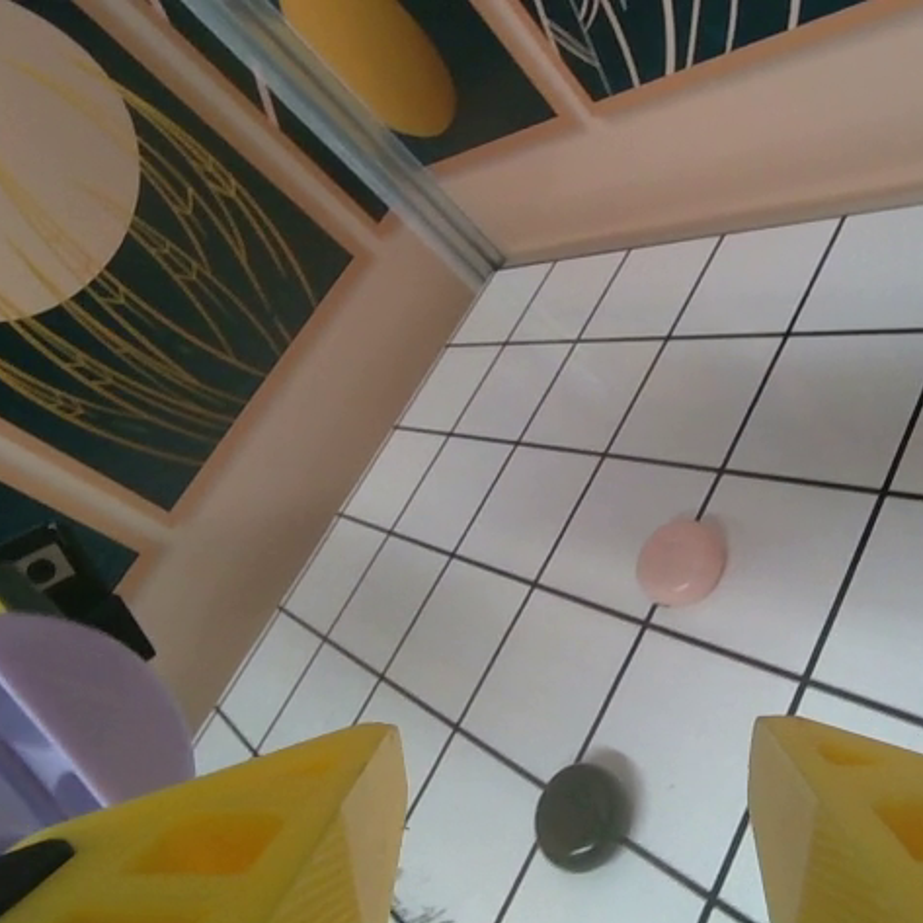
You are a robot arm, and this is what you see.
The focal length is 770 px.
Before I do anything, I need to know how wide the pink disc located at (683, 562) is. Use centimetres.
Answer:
roughly 5.0 cm
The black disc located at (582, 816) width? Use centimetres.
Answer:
roughly 4.9 cm
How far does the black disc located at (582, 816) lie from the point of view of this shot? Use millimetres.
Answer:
roughly 362 mm
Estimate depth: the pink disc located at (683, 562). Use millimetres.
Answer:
roughly 406 mm
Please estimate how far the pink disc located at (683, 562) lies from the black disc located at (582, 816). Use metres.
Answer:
roughly 0.135 m
